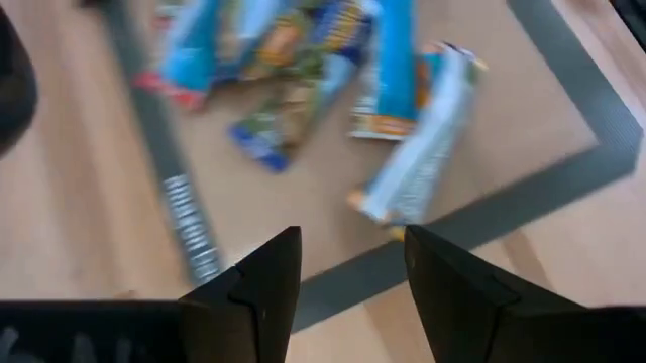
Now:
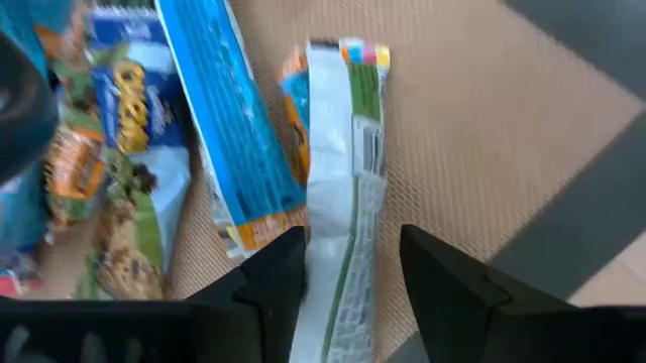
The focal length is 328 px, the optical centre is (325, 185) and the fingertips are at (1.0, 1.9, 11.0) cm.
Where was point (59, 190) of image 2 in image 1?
[266, 52]
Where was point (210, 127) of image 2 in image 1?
[385, 57]
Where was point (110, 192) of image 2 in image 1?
[298, 68]
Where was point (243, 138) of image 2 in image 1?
[398, 70]
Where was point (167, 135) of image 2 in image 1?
[348, 52]
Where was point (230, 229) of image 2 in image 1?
[367, 116]
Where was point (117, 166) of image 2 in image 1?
[309, 56]
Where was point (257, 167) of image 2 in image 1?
[398, 88]
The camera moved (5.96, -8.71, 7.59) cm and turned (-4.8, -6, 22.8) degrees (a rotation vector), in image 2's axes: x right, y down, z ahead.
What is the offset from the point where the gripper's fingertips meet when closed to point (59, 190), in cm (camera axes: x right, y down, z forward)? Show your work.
Match in image 1: (266, 52)
Lens distortion: small
Corrected for the turn = (266, 52) rotated by (4.8, 6, -22.8) degrees = (246, 50)
Disparity in x = 246 − 59 = 187 px
Pixels from centre = 246 − 325 = -79 px
Depth = (focal length × move right − pixels from centre × move ahead) ÷ disparity = (328 × 5.96 − (-79) × 7.59) ÷ 187 = (1954.88 − (-599.61)) ÷ 187 = 2554.49 ÷ 187 = 13.7 cm
Right of the camera ≈ -11.3 cm
Down from the camera ≈ 0.2 cm
From the fingertips = (right, down, depth) − fingertips = (-11.3, 0.2, 13.7) − (1.0, 1.9, 11.0) = (-12.3, -1.7, 2.7) cm
Between the fingers? no
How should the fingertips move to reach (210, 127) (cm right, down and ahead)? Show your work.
Match in image 1: (385, 57)
Lens distortion: small
Corrected for the turn = (385, 57) rotated by (4.8, 6, -22.8) degrees = (360, 1)
Disparity in x = 360 − 210 = 150 px
Pixels from centre = 360 − 325 = 35 px
Depth = (focal length × move right − pixels from centre × move ahead) ÷ disparity = (328 × 5.96 − 35 × 7.59) ÷ 150 = (1954.88 − 265.65) ÷ 150 = 1689.23 ÷ 150 = 11.3 cm
Right of the camera = (x − centre x) × depth ÷ focal length = (210 − 325) × 11.3 ÷ 328 = -4.0 cm
Down from the camera = (y − centre y) × depth ÷ focal length = (127 − 185) × 11.3 ÷ 328 = -2.0 cm
From the fingertips = (right, down, depth) − fingertips = (-4.0, -2.0, 11.3) − (1.0, 1.9, 11.0) = (-5.0, -3.9, 0.3) cm
Between the fingers? no
